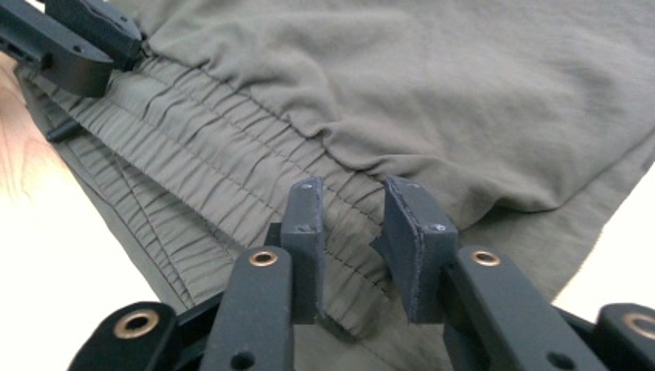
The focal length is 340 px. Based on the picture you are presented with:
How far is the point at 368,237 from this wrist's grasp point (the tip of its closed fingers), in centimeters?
1.9

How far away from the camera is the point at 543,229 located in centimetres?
10.0

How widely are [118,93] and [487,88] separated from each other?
156mm

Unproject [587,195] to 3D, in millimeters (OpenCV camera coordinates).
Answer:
(81, 3, 104)

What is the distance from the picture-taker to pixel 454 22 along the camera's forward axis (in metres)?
0.163

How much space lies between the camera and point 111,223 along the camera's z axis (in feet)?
0.423

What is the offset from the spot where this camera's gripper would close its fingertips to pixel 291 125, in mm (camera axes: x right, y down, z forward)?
(-22, -29, 16)

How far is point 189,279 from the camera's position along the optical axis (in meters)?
0.099

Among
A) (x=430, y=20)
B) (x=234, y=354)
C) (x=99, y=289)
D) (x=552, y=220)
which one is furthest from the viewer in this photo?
(x=430, y=20)

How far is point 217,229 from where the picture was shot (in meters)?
0.106

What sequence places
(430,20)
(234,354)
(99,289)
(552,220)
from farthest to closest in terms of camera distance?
(430,20), (99,289), (552,220), (234,354)

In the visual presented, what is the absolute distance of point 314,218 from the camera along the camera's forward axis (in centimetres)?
7.6

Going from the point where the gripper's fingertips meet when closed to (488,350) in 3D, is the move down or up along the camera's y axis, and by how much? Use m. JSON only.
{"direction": "down", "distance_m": 0.019}

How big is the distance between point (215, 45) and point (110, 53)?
0.050 meters

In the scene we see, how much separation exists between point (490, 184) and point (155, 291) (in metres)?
0.106

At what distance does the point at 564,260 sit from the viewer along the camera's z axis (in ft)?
0.318

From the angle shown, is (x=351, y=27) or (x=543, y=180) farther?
(x=351, y=27)

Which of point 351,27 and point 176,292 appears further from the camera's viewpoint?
point 351,27

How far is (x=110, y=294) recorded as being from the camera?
12.6cm

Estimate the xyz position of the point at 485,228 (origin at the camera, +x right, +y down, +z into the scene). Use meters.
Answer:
(0.048, 0.013, 0.101)

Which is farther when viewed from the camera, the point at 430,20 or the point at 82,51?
the point at 430,20

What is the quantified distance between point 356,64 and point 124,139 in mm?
99

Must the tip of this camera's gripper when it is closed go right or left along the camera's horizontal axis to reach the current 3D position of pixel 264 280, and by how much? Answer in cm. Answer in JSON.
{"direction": "left", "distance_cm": 2.0}

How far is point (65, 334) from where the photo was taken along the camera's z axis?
12.2 centimetres

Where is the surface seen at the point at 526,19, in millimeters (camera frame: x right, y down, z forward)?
(95, -80, 160)

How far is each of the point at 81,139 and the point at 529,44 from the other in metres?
0.206

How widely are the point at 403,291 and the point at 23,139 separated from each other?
19.3 centimetres
